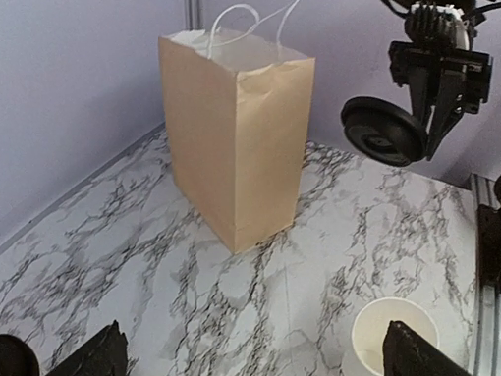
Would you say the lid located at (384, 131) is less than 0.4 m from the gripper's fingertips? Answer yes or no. yes
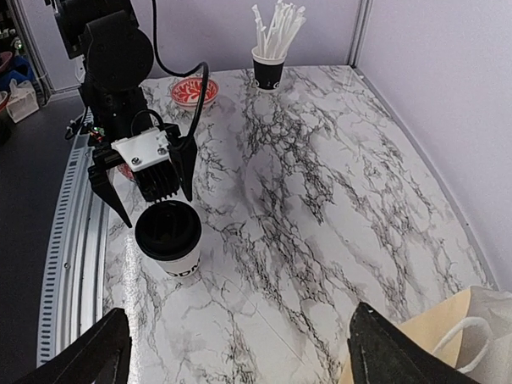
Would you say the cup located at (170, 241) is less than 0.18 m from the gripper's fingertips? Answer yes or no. no
